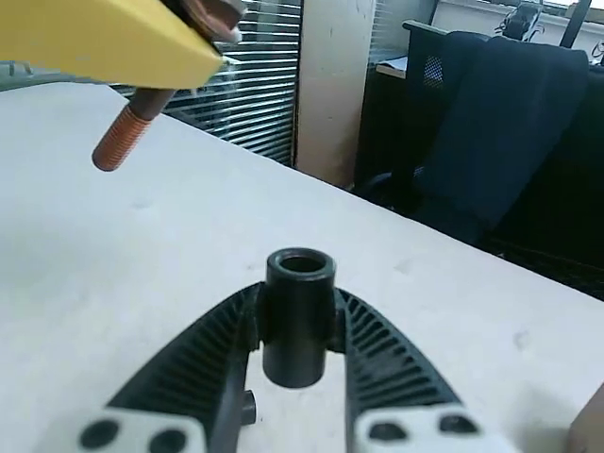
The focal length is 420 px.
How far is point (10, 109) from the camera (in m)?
0.57
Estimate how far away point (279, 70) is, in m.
1.02
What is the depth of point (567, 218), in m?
0.54
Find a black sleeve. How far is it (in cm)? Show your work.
Location: (299, 283)
Endpoints: (292, 388), (299, 248)
Span in the image = √((299 - 292)² + (388 - 248)²) = 140 px
Physical span ≈ 4.1 cm
Distance = focal length · physical span / span in the image = 420 · 4.1 / 140 = 12.3 cm
